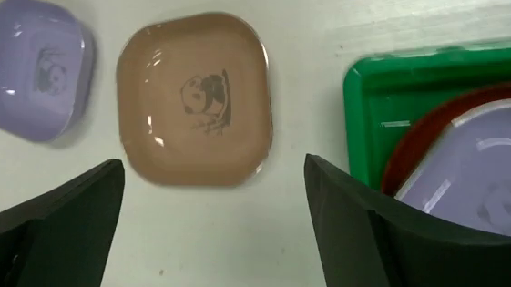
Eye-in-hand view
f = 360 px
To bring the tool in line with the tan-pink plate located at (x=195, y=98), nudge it left.
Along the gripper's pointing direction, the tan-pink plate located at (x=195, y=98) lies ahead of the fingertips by 0.147 meters.
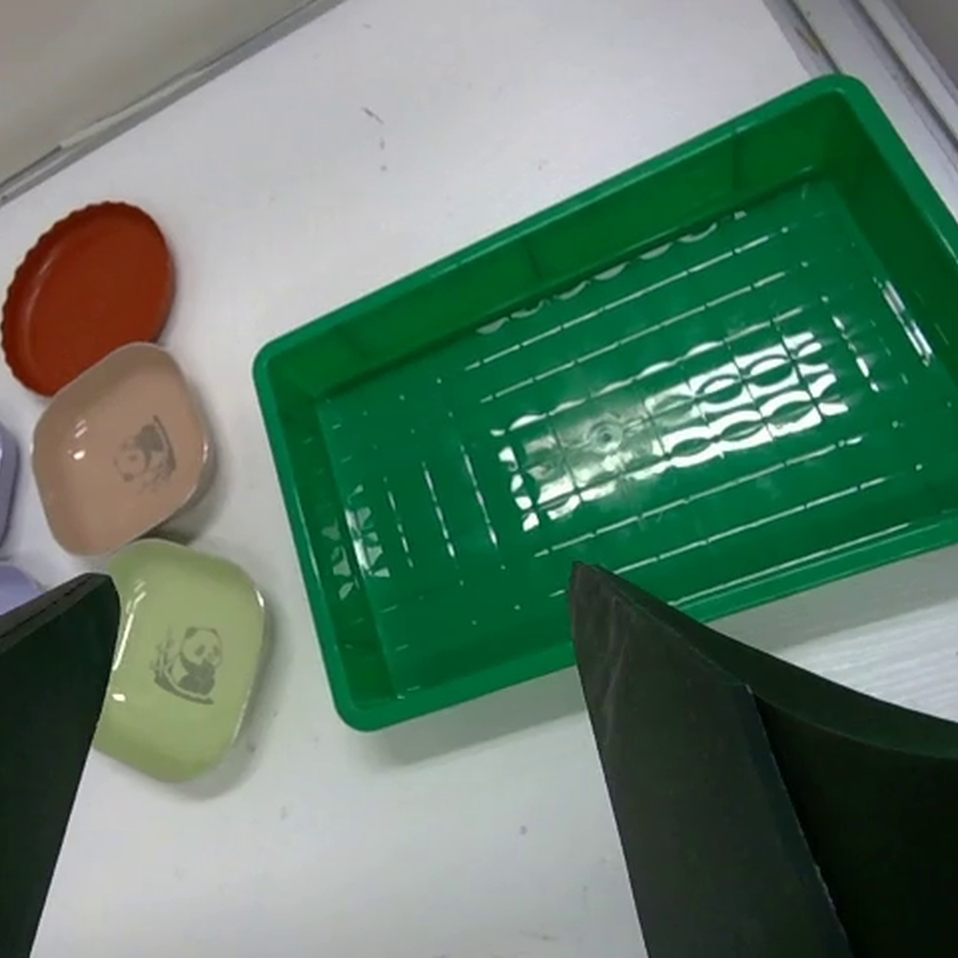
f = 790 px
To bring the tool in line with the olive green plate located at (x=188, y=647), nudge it left.
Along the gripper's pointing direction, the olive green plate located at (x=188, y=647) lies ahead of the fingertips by 0.181 meters.
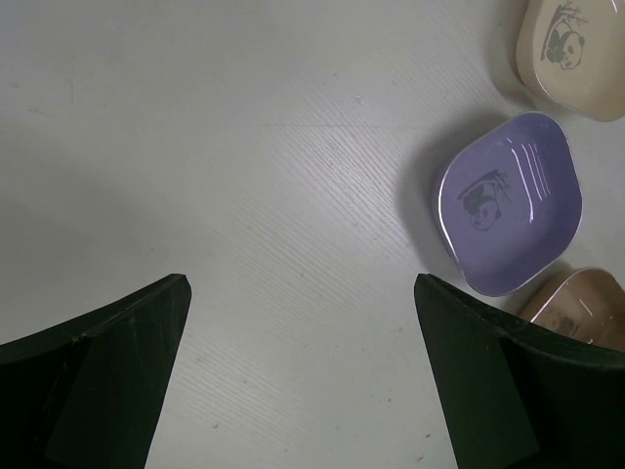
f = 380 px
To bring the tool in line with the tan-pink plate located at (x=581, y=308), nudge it right.
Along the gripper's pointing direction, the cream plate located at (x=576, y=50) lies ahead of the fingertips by 0.279 meters.
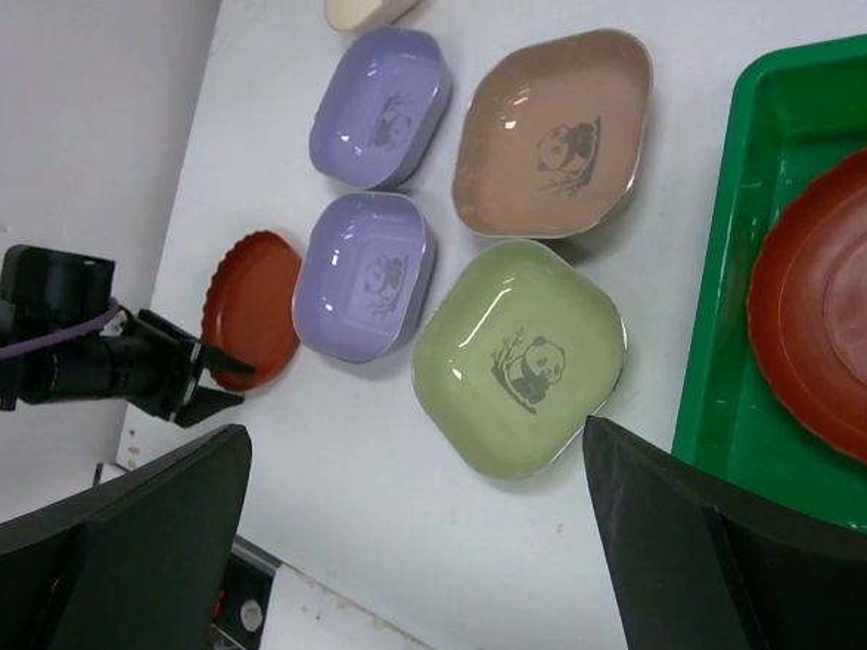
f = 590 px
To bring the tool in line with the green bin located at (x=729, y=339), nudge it right.
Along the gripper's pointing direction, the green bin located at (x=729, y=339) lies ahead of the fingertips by 0.116 meters.
